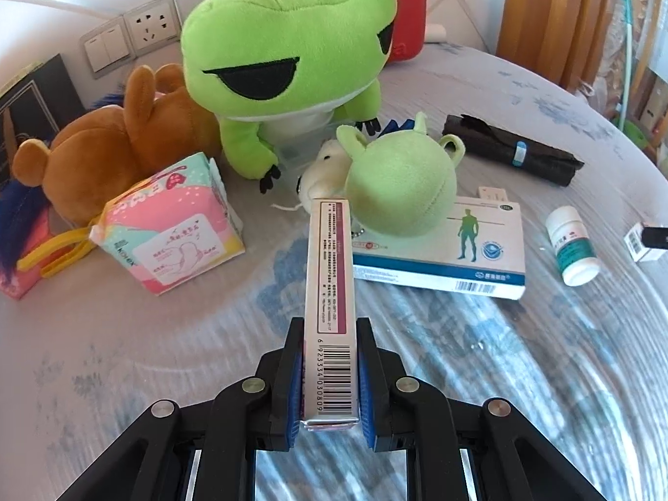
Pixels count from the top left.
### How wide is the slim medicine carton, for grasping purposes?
1.8 centimeters

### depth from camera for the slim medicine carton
11.9 centimeters

